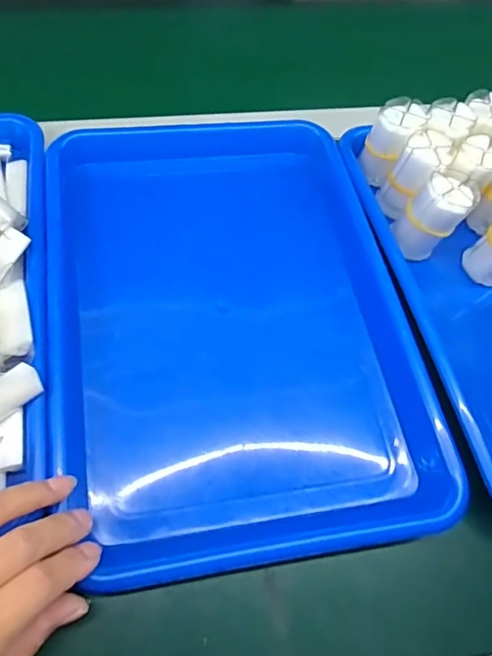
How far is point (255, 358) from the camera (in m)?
0.36
